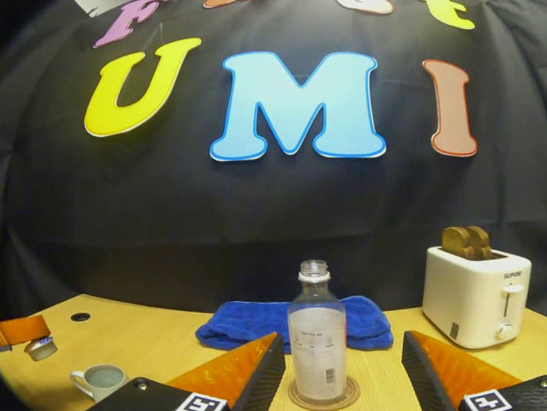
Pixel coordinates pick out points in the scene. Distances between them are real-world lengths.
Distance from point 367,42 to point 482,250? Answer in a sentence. They're about 62 cm apart.
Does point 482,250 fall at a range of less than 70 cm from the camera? Yes.
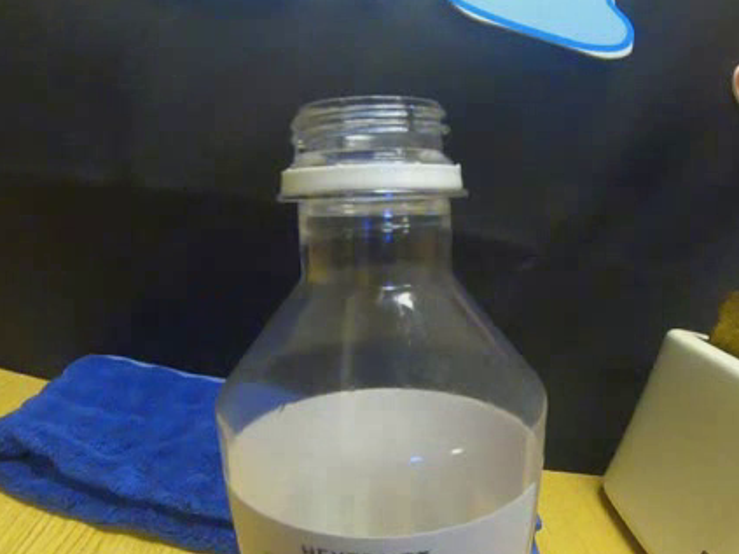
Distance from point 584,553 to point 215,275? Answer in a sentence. They're about 33 cm apart.
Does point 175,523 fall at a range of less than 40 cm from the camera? Yes.
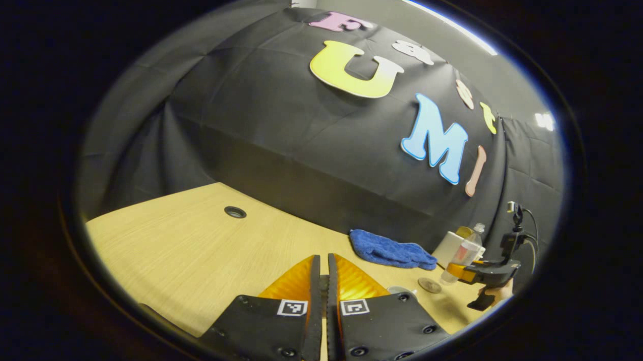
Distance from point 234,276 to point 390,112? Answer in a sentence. They're about 66 cm apart.
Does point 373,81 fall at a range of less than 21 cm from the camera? No.
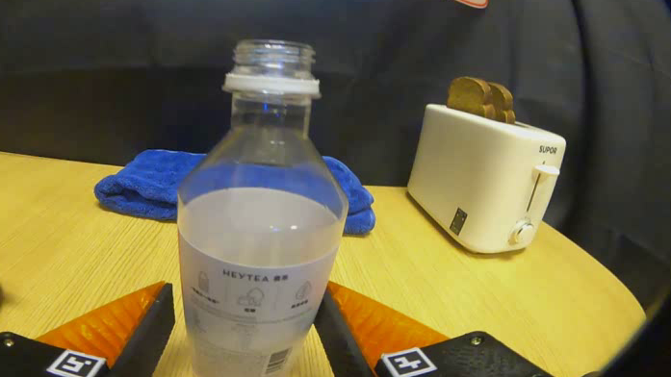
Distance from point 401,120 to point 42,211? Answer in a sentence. They're about 54 cm apart.
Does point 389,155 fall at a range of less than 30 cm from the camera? No.
